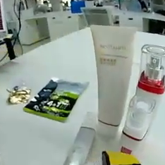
Question: I'm wondering how far the red collar at (148, 91) is from the silver tube at (79, 148). [inches] Use a full sentence.
Answer: Between the silver tube at (79, 148) and the red collar at (148, 91), the distance is 5.0 inches.

Question: What's the z-distance of the gold wrapper at (16, 94) from the camera in inches? Use a full sentence.
Answer: The gold wrapper at (16, 94) lies at roughly 15.5 inches from the camera.

Question: Is the red collar at (148, 91) at less than 2.8 inches from the camera? (Y/N)
Answer: N

Question: Which is at a greater distance from the camera, the white tube at (112, 77) or the green sachet at (54, 99)? Use a full sentence.
Answer: Of the white tube at (112, 77) and the green sachet at (54, 99), the one with the larger depth is the green sachet.

Question: How far apart, point to point, are the spot at pixel (96, 42) and the white tube at (112, 77) in inches? Use a full sentence.
Answer: The direct distance between the spot at pixel (96, 42) and the white tube at (112, 77) works out to 2.1 inches.

Question: Order the spot at pixel (134, 22) and the silver tube at (79, 148) by distance to the camera: which is closest? Use a full sentence.
Answer: Looking at the spot at pixel (134, 22) and the silver tube at (79, 148), what sits nearer the lens is the silver tube at (79, 148).

